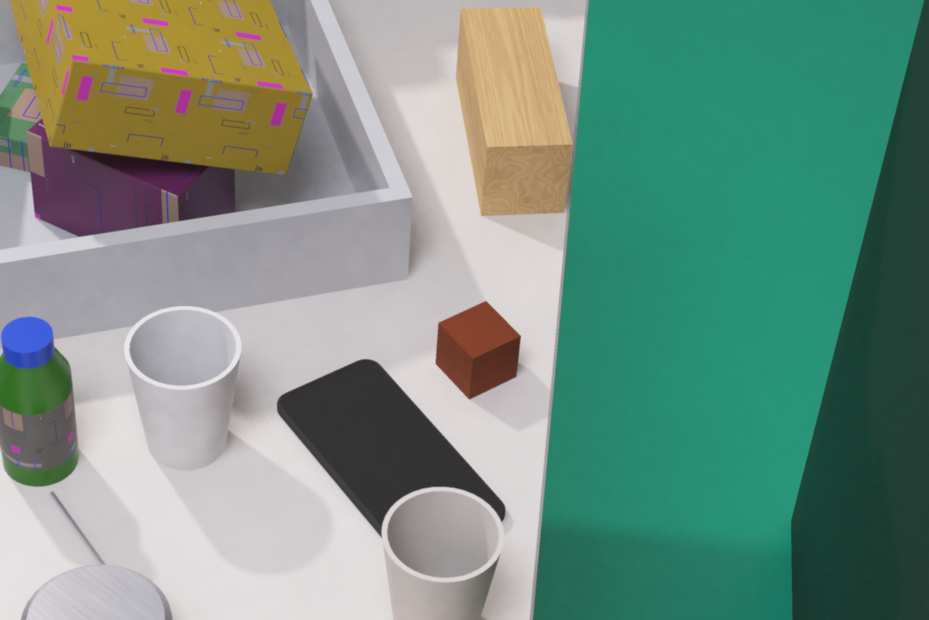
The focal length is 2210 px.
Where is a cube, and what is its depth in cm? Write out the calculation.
Position in the image: (477, 350)
Endpoints: (460, 312), (496, 386)
Apparent size = sqrt((496 - 460)**2 + (386 - 312)**2) = 82 px
Actual size ~ 5.4 cm
Depth = focal length * actual size / apparent size = 2210 * 5.4 / 82 = 145.5 cm
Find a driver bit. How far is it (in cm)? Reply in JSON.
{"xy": [77, 528], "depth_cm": 132.3}
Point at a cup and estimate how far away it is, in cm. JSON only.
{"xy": [440, 549], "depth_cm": 128.3}
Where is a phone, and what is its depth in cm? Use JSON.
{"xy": [376, 440], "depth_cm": 138.2}
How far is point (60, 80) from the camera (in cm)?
137.6
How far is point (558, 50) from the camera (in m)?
1.689
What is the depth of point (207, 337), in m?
1.356
